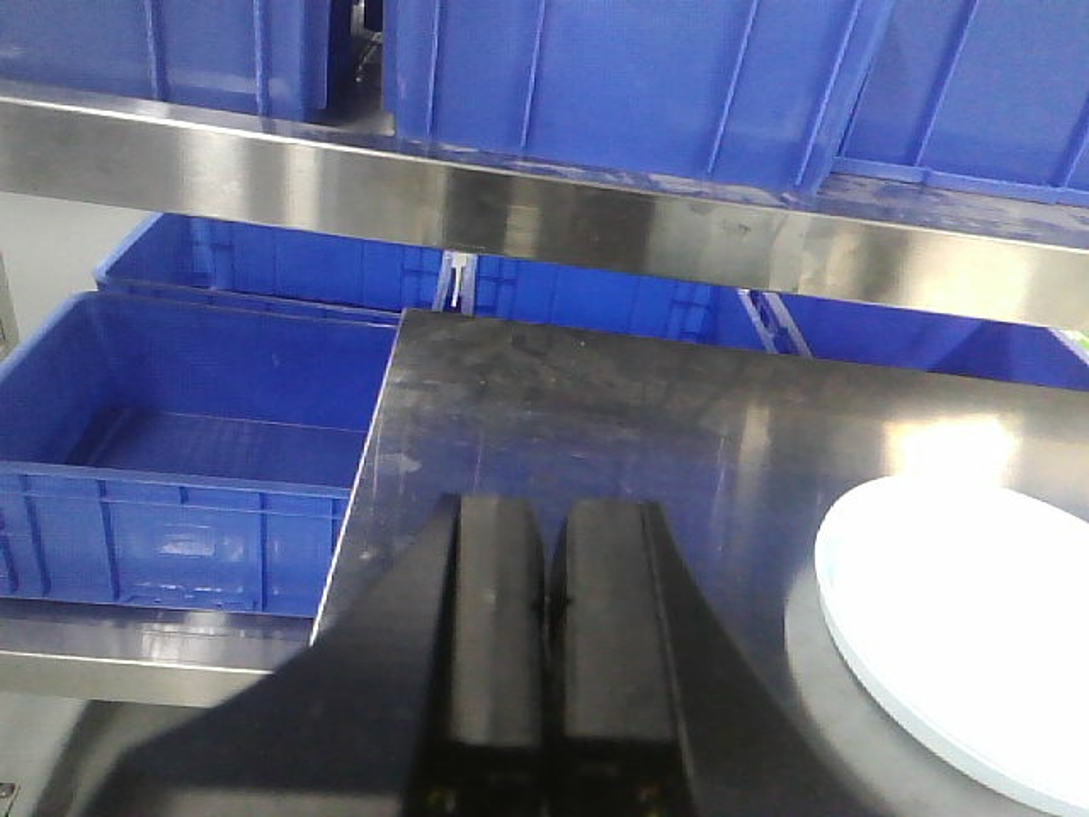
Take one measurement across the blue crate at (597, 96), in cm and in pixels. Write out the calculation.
Real size ≈ 31.9 cm
Opposite edges: (387, 96), (856, 96)
Size in pixels = 856 − 387 = 469 px
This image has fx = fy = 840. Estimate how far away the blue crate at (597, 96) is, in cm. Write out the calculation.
Distance = focal length × real size / size in pixels = 840 × 31.9 / 469 = 57.1 cm
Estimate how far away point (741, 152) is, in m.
0.590
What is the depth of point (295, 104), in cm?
56.8
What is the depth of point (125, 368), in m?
1.060
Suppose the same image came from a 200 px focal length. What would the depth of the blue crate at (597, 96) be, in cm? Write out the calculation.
Distance = focal length × real size / size in pixels = 200 × 31.9 / 469 = 13.6 cm
